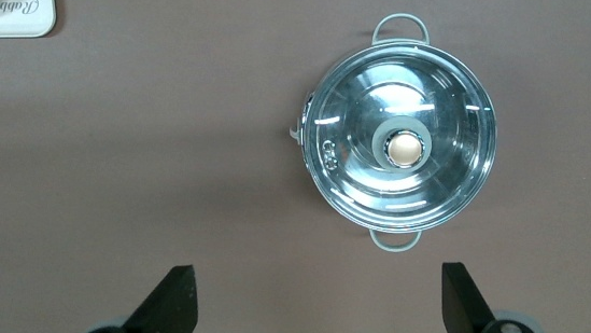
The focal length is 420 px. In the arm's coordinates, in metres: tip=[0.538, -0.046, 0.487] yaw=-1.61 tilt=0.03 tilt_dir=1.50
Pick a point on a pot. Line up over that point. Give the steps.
Pot: at (393, 134)
Going straight down, the gripper lands at: (346, 128)
Error right in the picture ≈ 0.056 m
Error up in the picture ≈ 0.007 m
Picture right, in the arm's axes = (cos(yaw), sin(yaw)) = (cos(-1.61), sin(-1.61)) = (-0.039, -0.999)
Picture up, in the arm's axes = (-sin(yaw), cos(yaw)) = (0.999, -0.039)
Move = error right * picture right + error up * picture up = 0.056 * (-0.039, -0.999) + 0.007 * (0.999, -0.039) = (0.005, -0.056) m
New position = tip + move = (0.538, -0.046) + (0.005, -0.056) = (0.543, -0.102) m
Distance to move = sqrt(0.005^2 + (-0.056)^2) = 0.056 m
Lined up before the move (within 0.02 m)? 0.056 >= 0.02, so no
